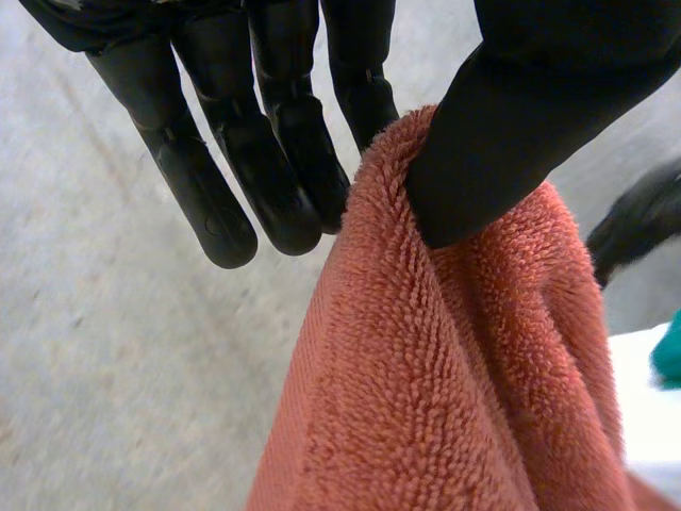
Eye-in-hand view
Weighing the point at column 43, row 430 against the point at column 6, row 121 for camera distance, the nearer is the point at column 43, row 430.
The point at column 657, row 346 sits fifty-nine centimetres from the camera.
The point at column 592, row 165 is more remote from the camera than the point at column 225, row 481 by sixty-seven centimetres.
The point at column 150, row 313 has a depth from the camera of fifty-seven centimetres.
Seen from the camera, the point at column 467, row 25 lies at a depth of one hundred thirteen centimetres.
